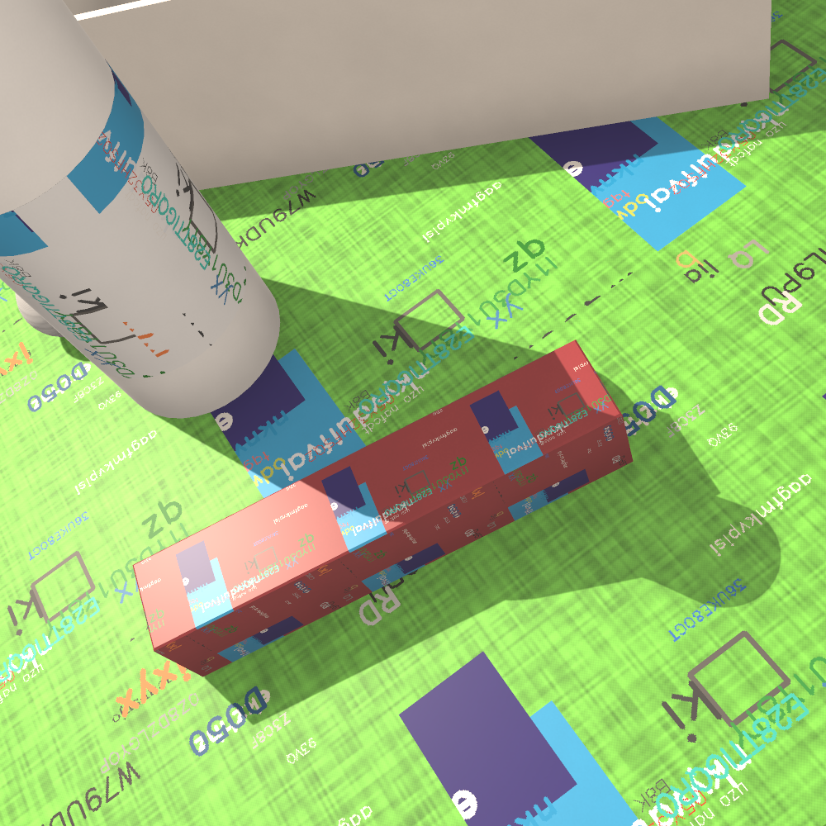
<question>please estimate depth for the box at (382, 512)
Answer in centimeters. Leave out the unit.</question>
<answer>38.3</answer>
<question>Looking at this photo, what's the depth of the point at (750, 120), in centimeters? Leave out the unit.</question>
<answer>47.3</answer>
<question>Which one is closer to the lens, the point at (720, 70) or the point at (49, 299), in this image?</question>
<answer>point at (49, 299)</answer>
